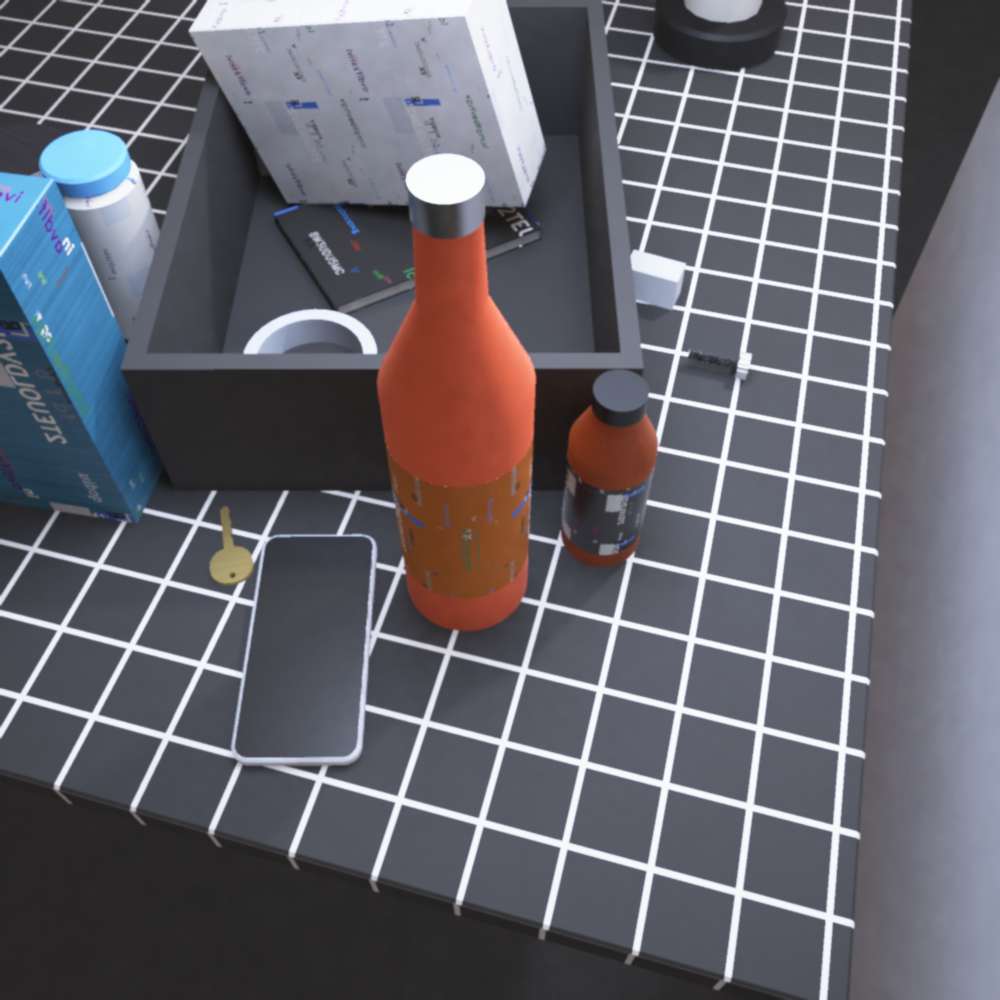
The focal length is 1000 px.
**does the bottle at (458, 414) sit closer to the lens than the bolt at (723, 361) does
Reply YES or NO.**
YES

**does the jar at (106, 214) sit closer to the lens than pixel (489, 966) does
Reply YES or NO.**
YES

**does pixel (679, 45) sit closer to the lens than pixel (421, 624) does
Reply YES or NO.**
NO

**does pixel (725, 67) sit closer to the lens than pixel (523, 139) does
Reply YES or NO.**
NO

